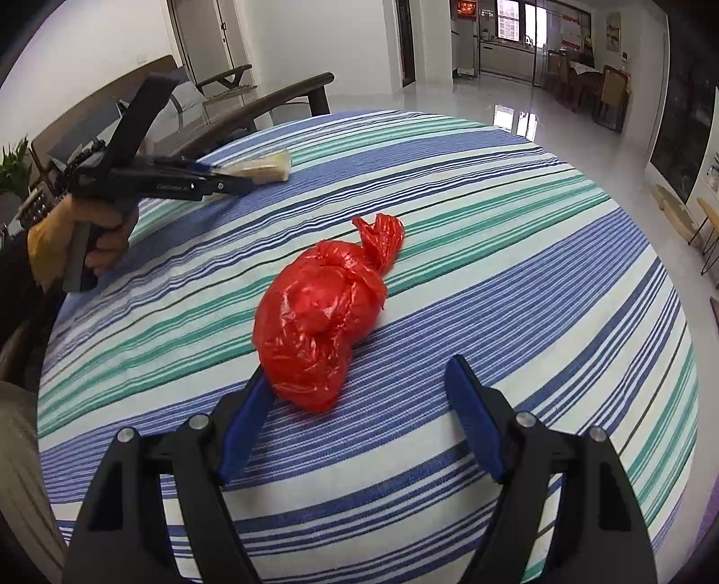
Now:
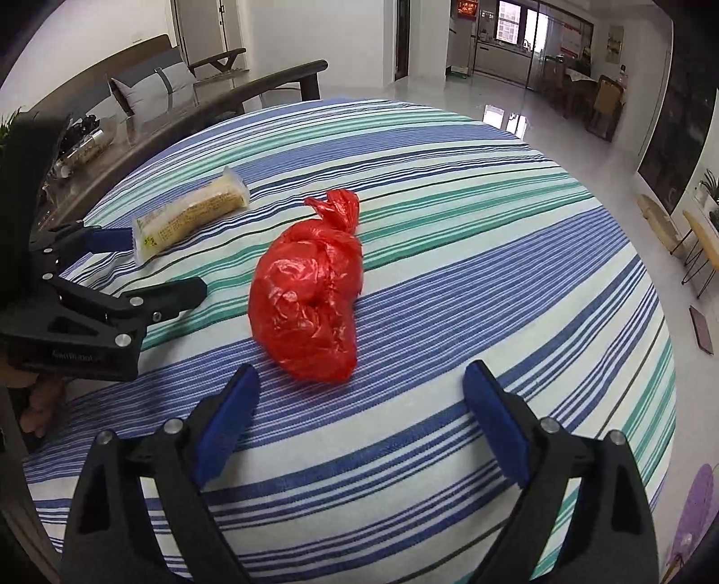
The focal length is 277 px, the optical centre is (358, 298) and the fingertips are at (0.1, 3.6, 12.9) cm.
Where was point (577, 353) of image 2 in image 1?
[598, 374]
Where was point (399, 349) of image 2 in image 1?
[417, 381]
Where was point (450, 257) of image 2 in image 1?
[469, 279]
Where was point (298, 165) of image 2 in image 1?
[310, 186]
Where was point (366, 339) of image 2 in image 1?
[383, 372]
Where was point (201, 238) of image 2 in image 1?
[214, 268]
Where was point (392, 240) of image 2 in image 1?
[408, 264]
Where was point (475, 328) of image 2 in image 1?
[494, 355]
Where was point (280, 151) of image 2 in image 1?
[292, 172]
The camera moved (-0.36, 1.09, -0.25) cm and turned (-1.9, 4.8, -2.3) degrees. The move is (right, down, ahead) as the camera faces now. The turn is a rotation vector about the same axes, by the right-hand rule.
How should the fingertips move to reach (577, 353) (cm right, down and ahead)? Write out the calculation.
Same point in image 1: (598, 374)
Lens distortion: too large to triangulate
Estimated depth ≈ 11.2 cm
Right of the camera ≈ 11.9 cm
Down from the camera ≈ 3.0 cm
Offset = (right, down, depth) − fingertips = (11.9, 3.0, 11.2) − (0.1, 3.6, 12.9) = (11.8, -0.6, -1.7) cm
Between the fingers? no
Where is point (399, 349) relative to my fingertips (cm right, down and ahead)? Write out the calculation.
Same point in image 1: (417, 381)
Lens distortion: too large to triangulate
Estimated depth ≈ 12.0 cm
Right of the camera = (x − centre x) × depth ÷ focal length = (399 − 358) × 12.0 ÷ 277 = 1.8 cm
Down from the camera = (y − centre y) × depth ÷ focal length = (349 − 298) × 12.0 ÷ 277 = 2.2 cm
Offset = (right, down, depth) − fingertips = (1.8, 2.2, 12.0) − (0.1, 3.6, 12.9) = (1.7, -1.4, -0.9) cm
Between the fingers? maybe
